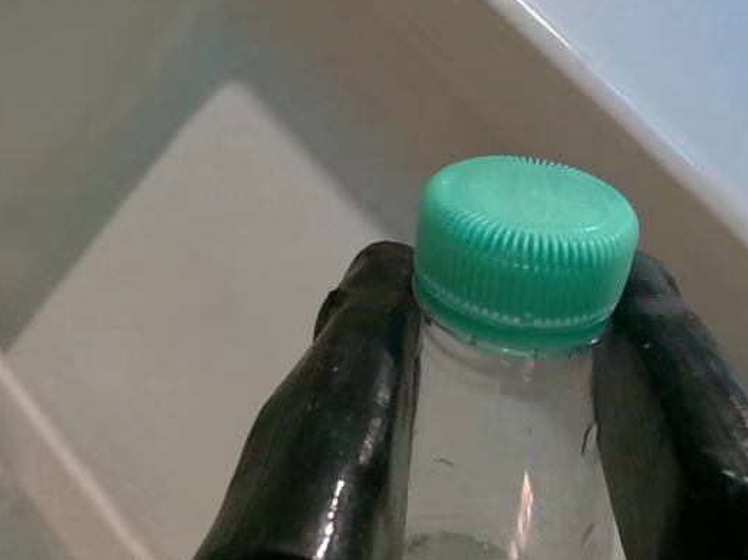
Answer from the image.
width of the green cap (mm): 29
